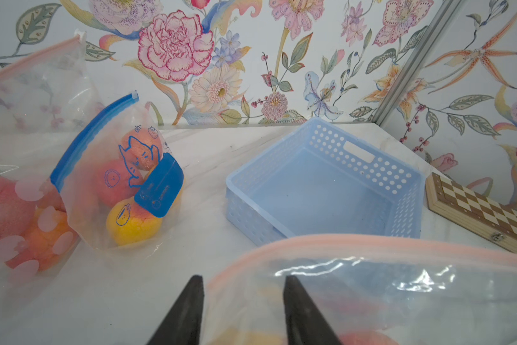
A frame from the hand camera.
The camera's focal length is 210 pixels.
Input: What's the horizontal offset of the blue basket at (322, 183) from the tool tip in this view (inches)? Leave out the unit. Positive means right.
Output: 6.7
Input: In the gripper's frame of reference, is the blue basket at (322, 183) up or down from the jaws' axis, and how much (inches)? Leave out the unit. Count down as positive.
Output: 5.9
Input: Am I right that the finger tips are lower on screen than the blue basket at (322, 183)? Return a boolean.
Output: true
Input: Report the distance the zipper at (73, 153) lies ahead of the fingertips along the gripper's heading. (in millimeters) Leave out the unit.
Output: 113
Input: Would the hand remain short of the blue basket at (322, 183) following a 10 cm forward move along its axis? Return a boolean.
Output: true
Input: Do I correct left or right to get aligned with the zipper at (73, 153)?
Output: left
